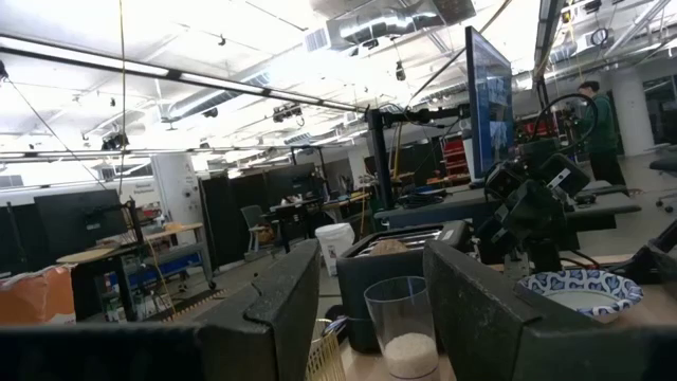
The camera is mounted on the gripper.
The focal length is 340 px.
distance camera to the spot at <528, 262>:
0.7 m.
farther object (the spot at <324, 165> | the spot at <70, 249>):
The spot at <324, 165>.
3D distance between the spot at <336, 159> and the spot at <268, 137>:
1.1 m.
